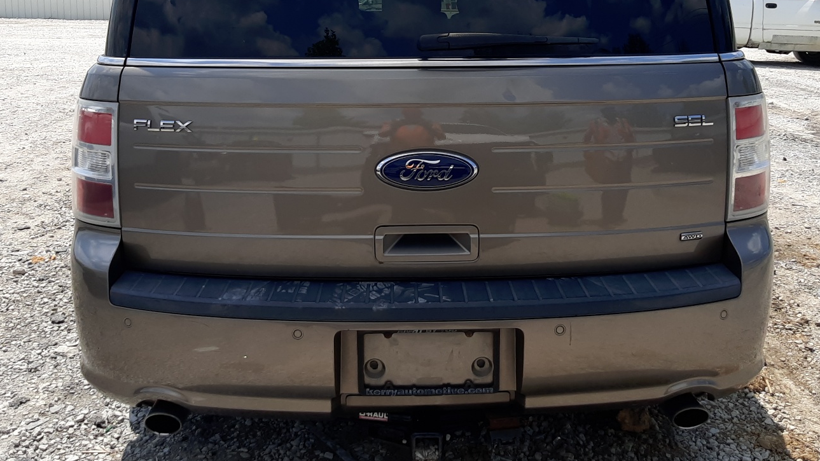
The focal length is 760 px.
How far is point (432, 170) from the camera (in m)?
1.67
